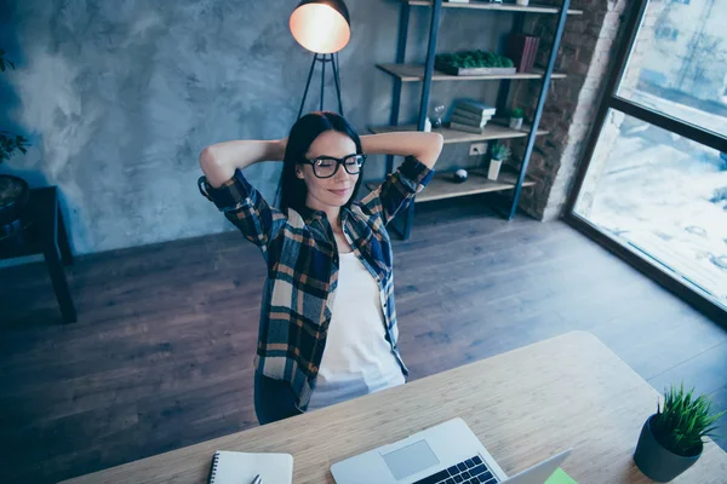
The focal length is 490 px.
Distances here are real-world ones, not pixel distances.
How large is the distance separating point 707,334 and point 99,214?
3.67m

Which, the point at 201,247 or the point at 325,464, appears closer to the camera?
the point at 325,464

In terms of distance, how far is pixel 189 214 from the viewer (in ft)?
10.6

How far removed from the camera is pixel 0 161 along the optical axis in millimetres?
2512

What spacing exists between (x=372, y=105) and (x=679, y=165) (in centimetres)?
206

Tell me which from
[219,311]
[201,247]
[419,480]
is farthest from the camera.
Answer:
[201,247]

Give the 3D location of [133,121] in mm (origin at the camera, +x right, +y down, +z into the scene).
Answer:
(-1319, -693, 2807)

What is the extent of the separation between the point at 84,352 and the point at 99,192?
3.33ft

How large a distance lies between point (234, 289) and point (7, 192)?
1.20m

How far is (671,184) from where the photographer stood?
3.30 meters

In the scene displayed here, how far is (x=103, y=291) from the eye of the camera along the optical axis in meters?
2.79

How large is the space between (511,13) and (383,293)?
279 cm

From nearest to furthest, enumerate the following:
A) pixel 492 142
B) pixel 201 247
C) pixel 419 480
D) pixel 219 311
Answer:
pixel 419 480, pixel 219 311, pixel 201 247, pixel 492 142

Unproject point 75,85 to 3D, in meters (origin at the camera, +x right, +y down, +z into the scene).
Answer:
(-1.53, -0.84, 2.60)

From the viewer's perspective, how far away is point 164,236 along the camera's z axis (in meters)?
3.23

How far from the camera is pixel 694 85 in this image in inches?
119

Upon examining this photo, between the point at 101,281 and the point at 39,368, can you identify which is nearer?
the point at 39,368

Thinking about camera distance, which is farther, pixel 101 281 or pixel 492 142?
pixel 492 142

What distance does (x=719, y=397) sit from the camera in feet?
7.91

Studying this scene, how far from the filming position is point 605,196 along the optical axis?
148 inches

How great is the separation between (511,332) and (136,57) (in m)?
2.55

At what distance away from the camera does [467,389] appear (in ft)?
4.31

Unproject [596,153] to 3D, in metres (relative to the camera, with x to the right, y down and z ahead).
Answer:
(1.75, -0.67, 3.65)
